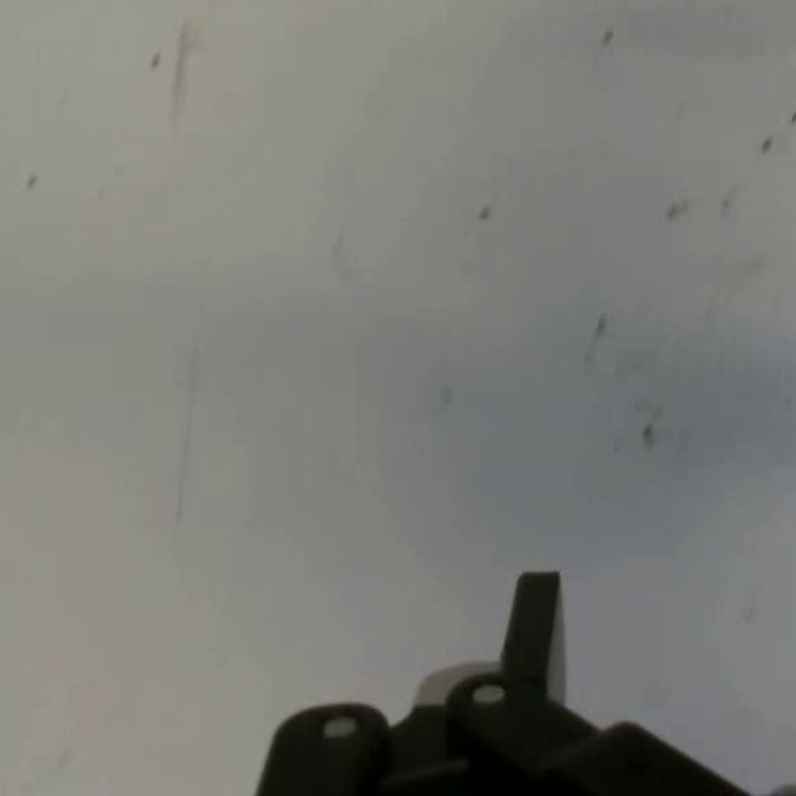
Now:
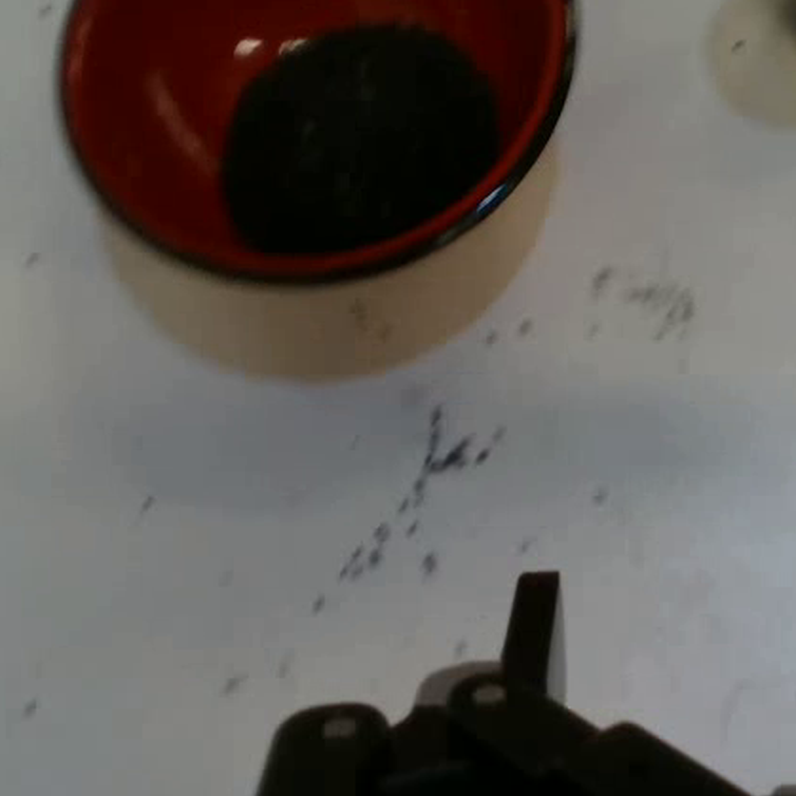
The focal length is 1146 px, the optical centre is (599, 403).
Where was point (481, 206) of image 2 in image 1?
out of view
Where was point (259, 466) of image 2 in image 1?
[713, 19]
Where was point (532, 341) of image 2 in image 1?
out of view
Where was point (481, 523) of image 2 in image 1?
out of view
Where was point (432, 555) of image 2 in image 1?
out of view
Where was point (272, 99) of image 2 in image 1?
out of view
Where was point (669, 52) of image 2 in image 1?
out of view
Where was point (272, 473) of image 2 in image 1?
[726, 27]
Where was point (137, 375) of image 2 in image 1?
out of view
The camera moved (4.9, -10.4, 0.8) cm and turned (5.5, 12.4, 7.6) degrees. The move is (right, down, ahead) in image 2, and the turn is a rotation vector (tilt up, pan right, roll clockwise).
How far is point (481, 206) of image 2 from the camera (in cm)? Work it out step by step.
Same point in image 1: out of view, so can't triangulate
Estimated depth ≈ 32.8 cm
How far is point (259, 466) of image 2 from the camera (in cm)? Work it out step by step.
Same point in image 1: (713, 19)
Lens distortion: small
With the camera's turn undone = (713, 19) rotated by (-5.5, -12.4, -7.6) degrees = (421, 141)
Disparity in y = 141 - 466 = -325 px
Pixels from centre = 141 - 403 = -262 px
Depth = (focal length * move down - pixels from centre * move ahead) / disparity = (1146 * (-10.4) - (-262) * 0.8) / (-325) = (-11918.4 - (-209.6)) / (-325) = -11708.8 / (-325) = 36.0 cm
